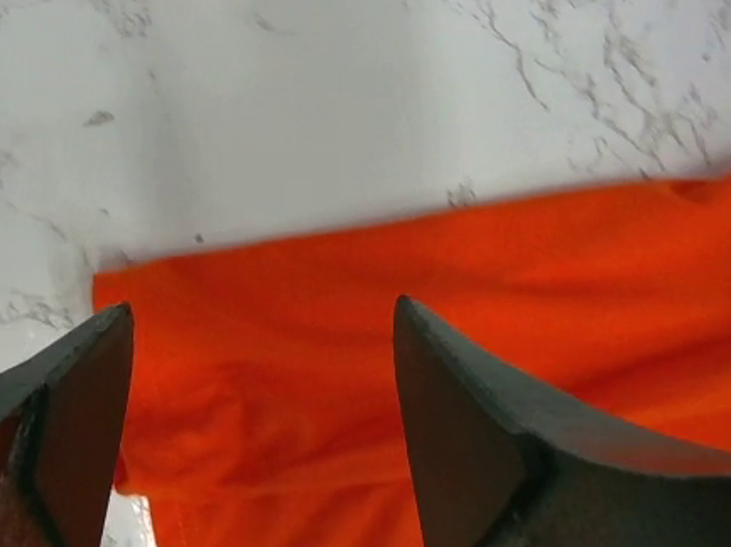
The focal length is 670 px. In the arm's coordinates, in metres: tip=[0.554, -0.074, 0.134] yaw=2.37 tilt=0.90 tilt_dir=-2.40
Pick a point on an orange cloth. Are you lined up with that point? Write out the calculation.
Orange cloth: pixel (647, 296)
Where the gripper would land, going straight down: (244, 289)
Gap right in the picture ≈ 0.171 m
Gap up in the picture ≈ -0.005 m
Picture right, in the arm's axes = (cos(yaw), sin(yaw)) = (cos(2.37), sin(2.37)) = (-0.717, 0.697)
Picture up, in the arm's axes = (-sin(yaw), cos(yaw)) = (-0.697, -0.717)
Move = gap right · picture right + gap up · picture up = 0.171 · (-0.717, 0.697) + (-0.005) · (-0.697, -0.717) = (-0.119, 0.123) m
Target = tip + move = (0.554, -0.074) + (-0.119, 0.123) = (0.435, 0.049) m
Length of the move = √((-0.119)² + 0.123²) = 0.171 m
Lined up (within 0.02 m)? 0.171 ≥ 0.02, so no
